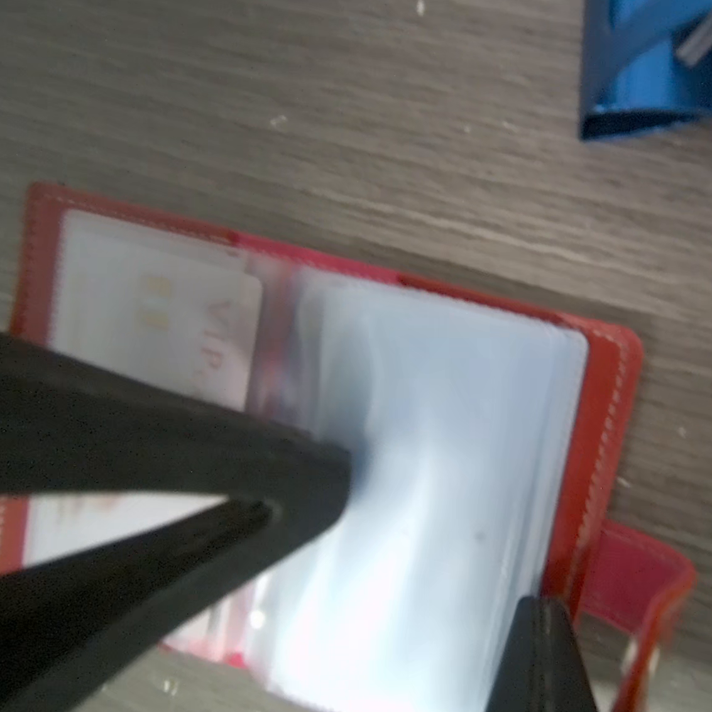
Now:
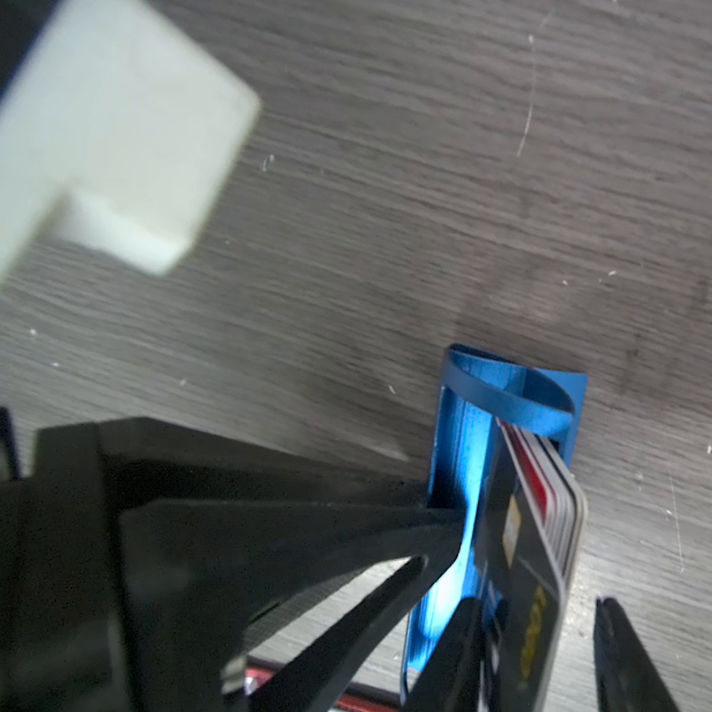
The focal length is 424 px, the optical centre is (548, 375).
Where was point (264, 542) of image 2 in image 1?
moved
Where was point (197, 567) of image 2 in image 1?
moved
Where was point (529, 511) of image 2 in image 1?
moved
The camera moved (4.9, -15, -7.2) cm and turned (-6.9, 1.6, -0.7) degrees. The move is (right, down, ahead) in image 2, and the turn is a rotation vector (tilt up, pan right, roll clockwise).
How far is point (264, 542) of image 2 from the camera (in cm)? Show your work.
Same point in image 1: it moved, so can't triangulate
Estimated depth ≈ 8.0 cm
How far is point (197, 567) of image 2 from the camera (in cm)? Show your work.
Same point in image 1: it moved, so can't triangulate
Estimated depth ≈ 7.0 cm
